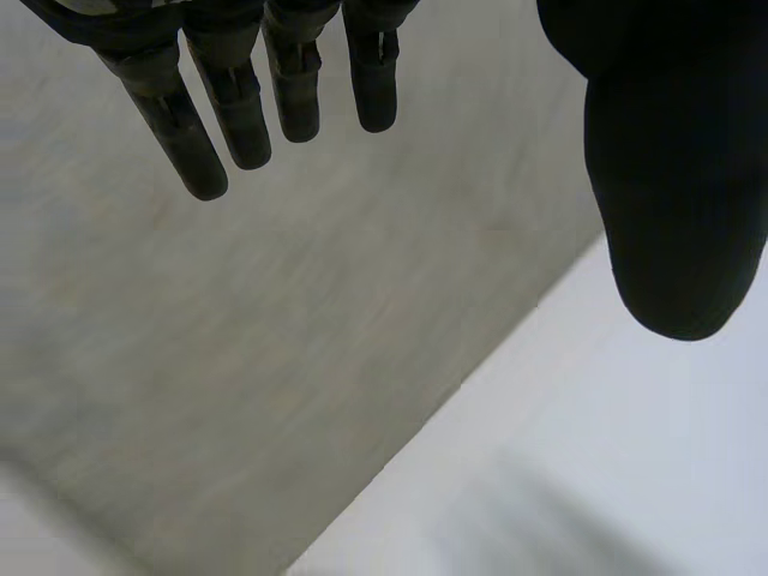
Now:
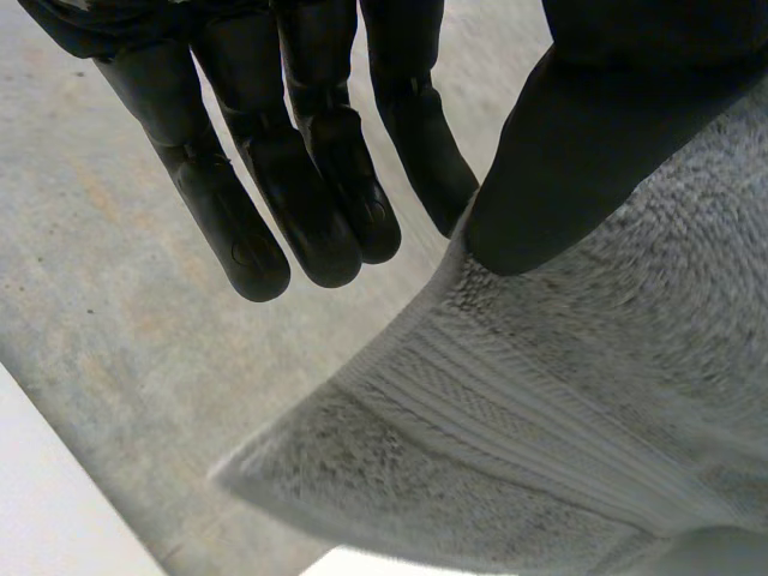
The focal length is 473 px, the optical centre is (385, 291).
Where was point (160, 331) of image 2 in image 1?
[77, 295]
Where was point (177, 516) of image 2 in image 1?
[139, 513]
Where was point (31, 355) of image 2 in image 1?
out of view
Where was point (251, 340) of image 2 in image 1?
[194, 290]
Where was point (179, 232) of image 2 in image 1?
[79, 167]
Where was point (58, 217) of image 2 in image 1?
out of view
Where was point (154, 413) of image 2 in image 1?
[88, 395]
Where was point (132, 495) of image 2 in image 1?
[78, 497]
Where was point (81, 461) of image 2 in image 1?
[3, 467]
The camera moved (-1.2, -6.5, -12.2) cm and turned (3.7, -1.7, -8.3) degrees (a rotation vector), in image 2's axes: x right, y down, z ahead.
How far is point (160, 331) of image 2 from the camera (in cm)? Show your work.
In image 1: (77, 295)
Lens distortion: small
Without the rotation = (77, 295) rotated by (-3.7, 1.7, 8.3) degrees = (97, 282)
Shift in x = 97 - 160 = -63 px
Pixels from centre = 97 - 385 = -288 px
Depth = (focal length * move right - pixels from centre * move ahead) / shift = (473 * (-1.2) - (-288) * (-12.2)) / (-63) = (-567.6 - 3513.6) / (-63) = -4081.2 / (-63) = 64.8 cm
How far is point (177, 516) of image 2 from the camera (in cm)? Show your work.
In image 1: (139, 513)
Lens distortion: small
Without the rotation = (139, 513) rotated by (-3.7, 1.7, 8.3) degrees = (117, 509)
Shift in x = 117 - 177 = -60 px
Pixels from centre = 117 - 385 = -268 px
Depth = (focal length * move right - pixels from centre * move ahead) / shift = (473 * (-1.2) - (-268) * (-12.2)) / (-60) = (-567.6 - 3269.6) / (-60) = -3837.2 / (-60) = 64.0 cm
